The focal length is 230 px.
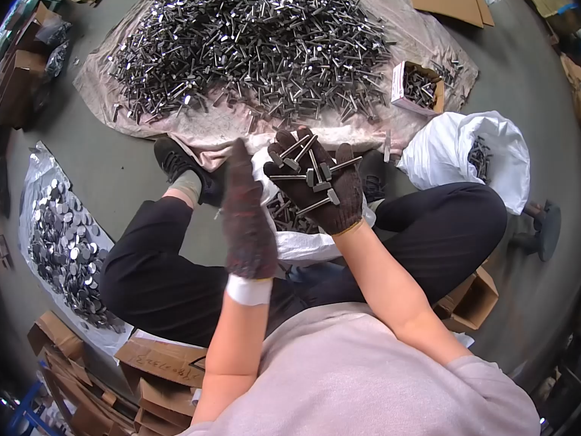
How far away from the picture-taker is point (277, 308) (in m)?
0.40

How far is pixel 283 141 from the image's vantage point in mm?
319

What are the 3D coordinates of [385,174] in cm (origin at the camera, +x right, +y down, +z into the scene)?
(27.2, -12.6, 61.9)

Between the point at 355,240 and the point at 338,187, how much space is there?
79mm

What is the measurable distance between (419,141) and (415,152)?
3.5 centimetres

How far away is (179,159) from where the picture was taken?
52.8cm

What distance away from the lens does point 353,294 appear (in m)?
0.38

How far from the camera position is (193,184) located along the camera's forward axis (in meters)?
0.51

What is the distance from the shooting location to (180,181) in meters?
0.50

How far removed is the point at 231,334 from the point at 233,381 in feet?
0.28

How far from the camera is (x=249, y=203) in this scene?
8.27 inches

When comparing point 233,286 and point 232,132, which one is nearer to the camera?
point 233,286

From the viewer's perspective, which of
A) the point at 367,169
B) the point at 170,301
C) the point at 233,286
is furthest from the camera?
the point at 367,169

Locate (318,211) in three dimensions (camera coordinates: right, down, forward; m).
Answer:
(0.039, -0.009, 0.320)

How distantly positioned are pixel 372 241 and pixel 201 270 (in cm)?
27.7

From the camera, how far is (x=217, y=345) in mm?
261

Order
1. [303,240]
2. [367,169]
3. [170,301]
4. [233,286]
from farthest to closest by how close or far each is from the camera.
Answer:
[367,169] → [303,240] → [170,301] → [233,286]

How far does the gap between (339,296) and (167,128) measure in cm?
62.7

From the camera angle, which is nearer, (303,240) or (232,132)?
(303,240)

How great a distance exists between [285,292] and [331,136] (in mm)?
408

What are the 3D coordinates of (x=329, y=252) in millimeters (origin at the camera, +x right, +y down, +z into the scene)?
(72, 64, 421)

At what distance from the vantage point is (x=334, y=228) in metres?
0.32
